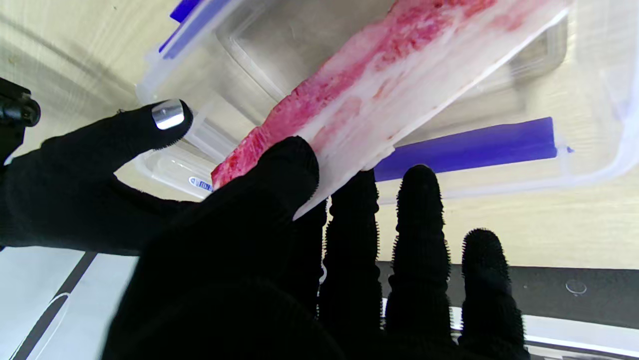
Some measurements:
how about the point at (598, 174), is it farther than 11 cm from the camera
yes
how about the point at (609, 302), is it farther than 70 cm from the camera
no
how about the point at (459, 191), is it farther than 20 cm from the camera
yes
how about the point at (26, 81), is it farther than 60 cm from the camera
no
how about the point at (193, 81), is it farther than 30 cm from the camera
no
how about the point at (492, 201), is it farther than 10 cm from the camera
yes
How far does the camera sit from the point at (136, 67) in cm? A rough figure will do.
Roughly 22 cm.
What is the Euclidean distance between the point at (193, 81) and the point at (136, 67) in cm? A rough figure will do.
5 cm or so.
